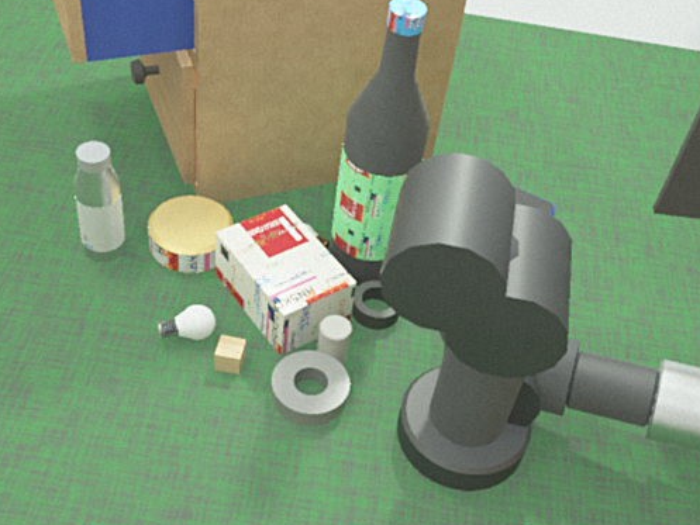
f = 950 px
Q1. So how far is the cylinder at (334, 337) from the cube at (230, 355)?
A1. 9.7 centimeters

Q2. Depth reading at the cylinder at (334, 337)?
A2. 86.6 centimeters

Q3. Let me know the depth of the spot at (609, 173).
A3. 114.3 centimeters

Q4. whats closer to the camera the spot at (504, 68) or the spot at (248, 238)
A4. the spot at (248, 238)

